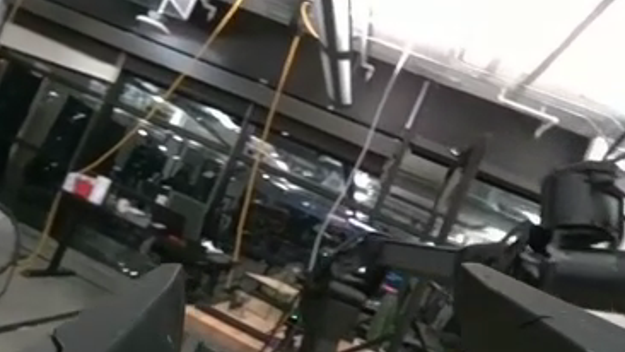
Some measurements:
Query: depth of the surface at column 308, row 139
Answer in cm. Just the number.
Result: 393.0
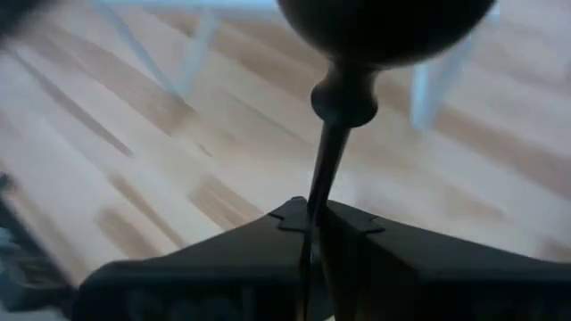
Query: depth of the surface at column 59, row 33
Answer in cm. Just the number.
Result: 47.1
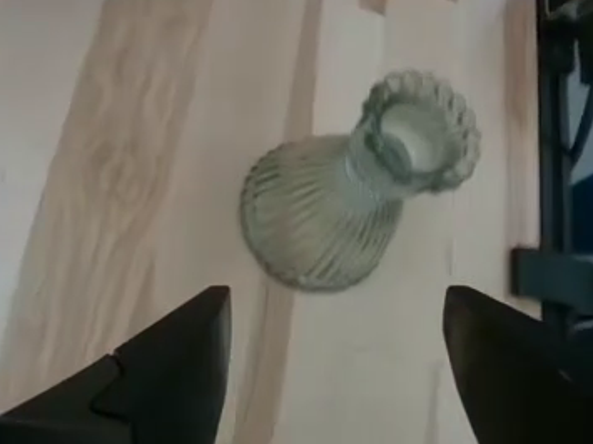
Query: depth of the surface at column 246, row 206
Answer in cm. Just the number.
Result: 24.1
